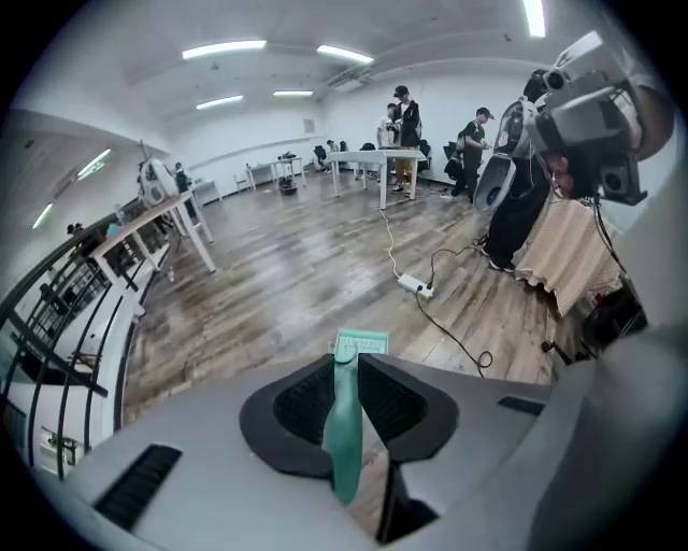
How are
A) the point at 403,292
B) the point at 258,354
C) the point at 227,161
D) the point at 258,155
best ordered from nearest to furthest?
the point at 258,354 → the point at 403,292 → the point at 227,161 → the point at 258,155

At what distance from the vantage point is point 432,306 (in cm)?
88.1

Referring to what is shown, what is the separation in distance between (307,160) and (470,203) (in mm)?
6117

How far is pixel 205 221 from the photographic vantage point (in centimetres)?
278.8

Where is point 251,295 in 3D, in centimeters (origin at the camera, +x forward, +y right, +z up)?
(103.9, -66.4, -15.2)

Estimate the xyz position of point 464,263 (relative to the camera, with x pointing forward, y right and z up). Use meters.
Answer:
(1.150, 0.971, 0.087)

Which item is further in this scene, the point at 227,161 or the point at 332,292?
the point at 227,161

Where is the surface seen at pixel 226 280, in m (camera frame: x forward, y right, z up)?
(1.193, -1.011, -0.055)

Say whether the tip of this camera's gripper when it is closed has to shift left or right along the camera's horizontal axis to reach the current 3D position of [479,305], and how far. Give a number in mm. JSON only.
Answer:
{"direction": "right", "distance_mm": 836}

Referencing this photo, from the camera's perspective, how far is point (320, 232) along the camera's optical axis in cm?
166.9

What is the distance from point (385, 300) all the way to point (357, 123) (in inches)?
230.02

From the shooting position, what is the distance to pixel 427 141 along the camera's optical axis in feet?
9.821

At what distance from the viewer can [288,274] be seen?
46.53 inches

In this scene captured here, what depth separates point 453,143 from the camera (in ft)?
8.089

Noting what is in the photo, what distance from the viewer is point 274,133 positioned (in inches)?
179.99

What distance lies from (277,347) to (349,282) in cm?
58.9

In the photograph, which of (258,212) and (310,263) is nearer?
(310,263)

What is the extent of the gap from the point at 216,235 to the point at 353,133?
519.5 centimetres

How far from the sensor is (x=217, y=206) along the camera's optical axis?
3803mm

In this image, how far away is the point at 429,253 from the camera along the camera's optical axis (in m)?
1.274

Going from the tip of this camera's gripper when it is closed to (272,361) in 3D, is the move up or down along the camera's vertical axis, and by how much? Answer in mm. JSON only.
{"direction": "down", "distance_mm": 369}

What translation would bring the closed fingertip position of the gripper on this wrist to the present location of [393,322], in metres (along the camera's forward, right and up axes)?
(0.715, 0.249, -0.205)

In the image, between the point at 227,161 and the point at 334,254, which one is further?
the point at 227,161

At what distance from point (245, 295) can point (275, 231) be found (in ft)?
3.317

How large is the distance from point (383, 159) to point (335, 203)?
3.294 feet

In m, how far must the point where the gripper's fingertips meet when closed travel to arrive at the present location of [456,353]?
0.826

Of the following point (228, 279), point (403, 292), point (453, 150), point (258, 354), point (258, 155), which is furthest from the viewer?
point (258, 155)
